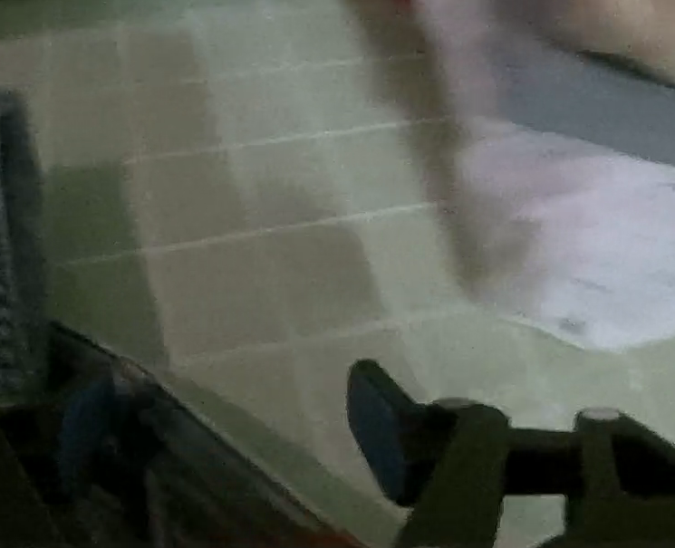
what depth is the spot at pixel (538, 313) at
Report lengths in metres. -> 0.208m.
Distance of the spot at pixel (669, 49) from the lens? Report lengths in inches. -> 5.6in.
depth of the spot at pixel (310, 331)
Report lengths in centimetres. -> 21.7cm.
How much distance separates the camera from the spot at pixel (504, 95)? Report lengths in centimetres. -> 20.2cm.
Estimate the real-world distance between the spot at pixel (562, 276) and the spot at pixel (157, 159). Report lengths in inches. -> 6.2in.
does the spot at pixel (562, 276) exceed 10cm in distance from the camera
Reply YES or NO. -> YES.
